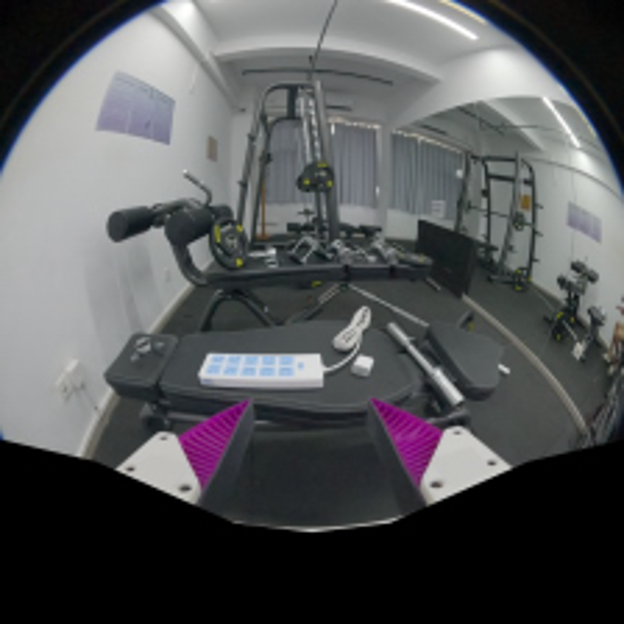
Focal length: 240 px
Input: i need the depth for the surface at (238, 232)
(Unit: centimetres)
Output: 110.9
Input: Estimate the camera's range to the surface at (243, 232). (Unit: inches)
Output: 45.3
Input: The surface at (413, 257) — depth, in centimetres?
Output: 120.9
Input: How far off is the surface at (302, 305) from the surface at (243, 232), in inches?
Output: 41.8
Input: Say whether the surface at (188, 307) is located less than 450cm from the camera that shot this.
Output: Yes
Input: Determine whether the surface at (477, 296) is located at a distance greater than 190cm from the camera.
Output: Yes
